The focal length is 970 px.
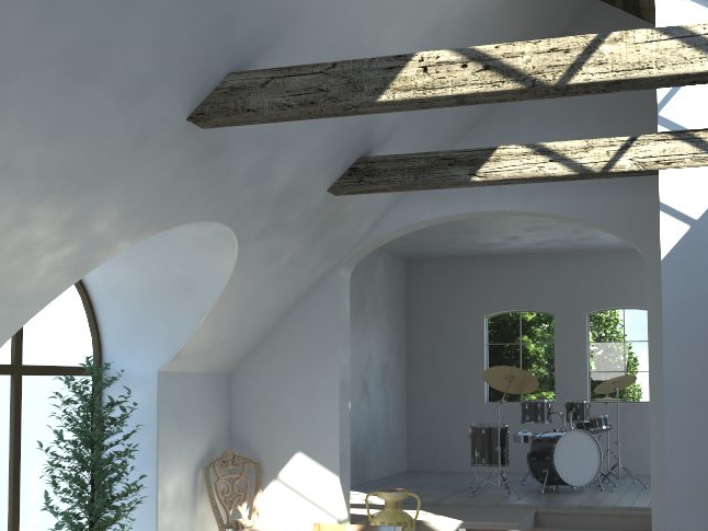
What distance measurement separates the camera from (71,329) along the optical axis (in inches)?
293

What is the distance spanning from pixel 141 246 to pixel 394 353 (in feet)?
21.0

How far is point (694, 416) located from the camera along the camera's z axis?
238 inches

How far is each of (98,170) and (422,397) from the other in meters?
8.81

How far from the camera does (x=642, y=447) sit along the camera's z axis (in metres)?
12.2

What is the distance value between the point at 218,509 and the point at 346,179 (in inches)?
117

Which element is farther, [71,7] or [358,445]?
[358,445]

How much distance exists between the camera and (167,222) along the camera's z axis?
5.96m

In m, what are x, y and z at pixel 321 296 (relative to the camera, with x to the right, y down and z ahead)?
(-0.28, 0.27, 8.41)

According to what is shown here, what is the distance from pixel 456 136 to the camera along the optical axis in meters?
8.02

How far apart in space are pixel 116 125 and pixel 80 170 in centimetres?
30

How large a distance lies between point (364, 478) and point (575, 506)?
127 inches

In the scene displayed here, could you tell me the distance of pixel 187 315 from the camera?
24.3 ft

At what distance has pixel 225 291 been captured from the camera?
726cm

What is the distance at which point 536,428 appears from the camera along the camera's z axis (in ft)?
41.7

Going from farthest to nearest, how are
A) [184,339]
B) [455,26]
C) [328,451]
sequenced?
[328,451] > [184,339] > [455,26]

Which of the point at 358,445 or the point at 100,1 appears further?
the point at 358,445

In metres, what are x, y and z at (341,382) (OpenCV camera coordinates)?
(-0.11, 1.00, 8.31)

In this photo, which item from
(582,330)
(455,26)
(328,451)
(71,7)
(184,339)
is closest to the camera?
(71,7)

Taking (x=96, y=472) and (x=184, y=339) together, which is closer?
(x=96, y=472)

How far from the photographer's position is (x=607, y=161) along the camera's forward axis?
254 inches

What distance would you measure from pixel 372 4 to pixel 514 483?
7.21 m

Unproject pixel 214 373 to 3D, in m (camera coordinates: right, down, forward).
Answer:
(-1.18, 0.93, 8.34)
